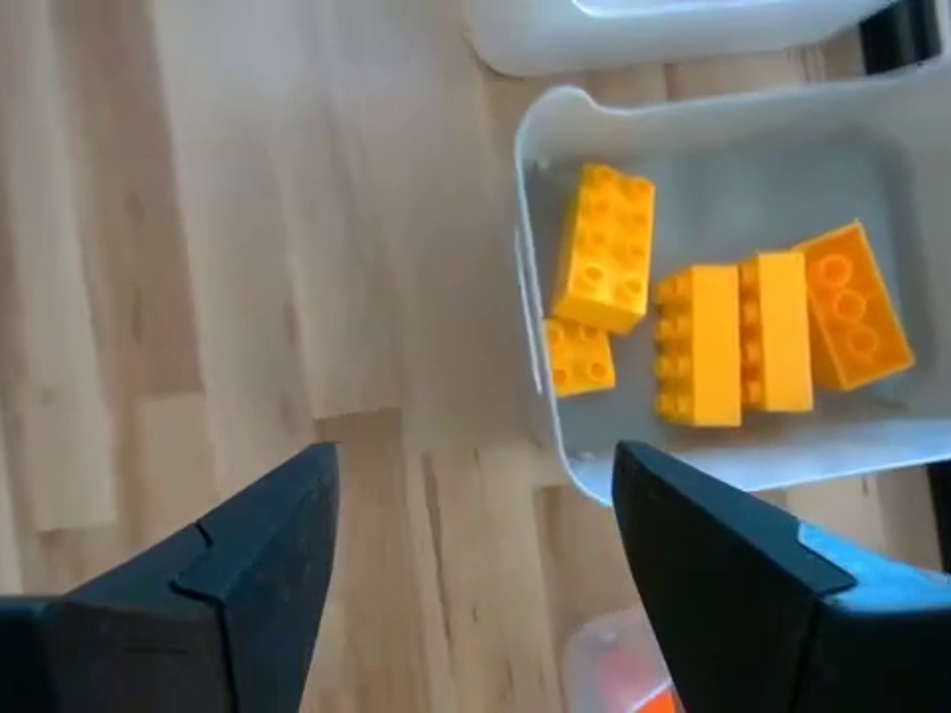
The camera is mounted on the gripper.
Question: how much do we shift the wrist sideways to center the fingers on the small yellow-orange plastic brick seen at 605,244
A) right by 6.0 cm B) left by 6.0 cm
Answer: A

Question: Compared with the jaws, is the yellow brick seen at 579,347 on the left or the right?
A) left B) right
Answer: B

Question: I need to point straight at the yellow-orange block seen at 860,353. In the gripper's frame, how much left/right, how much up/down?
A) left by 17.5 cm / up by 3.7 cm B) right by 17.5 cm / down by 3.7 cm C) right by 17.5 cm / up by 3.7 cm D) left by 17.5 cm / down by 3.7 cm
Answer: B

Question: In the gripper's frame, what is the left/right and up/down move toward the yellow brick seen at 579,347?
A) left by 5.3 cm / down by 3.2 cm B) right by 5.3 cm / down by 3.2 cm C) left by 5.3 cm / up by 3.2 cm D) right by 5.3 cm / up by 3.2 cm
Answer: B

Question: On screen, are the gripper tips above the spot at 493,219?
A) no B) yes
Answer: A

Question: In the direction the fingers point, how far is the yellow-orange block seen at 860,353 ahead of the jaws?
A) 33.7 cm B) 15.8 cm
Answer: B

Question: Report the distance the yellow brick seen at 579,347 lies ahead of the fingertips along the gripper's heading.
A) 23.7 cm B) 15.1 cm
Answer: B

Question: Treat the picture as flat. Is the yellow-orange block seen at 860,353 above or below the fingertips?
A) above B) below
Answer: A

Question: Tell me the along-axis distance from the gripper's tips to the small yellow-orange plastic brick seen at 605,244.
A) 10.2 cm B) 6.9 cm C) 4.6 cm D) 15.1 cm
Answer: D

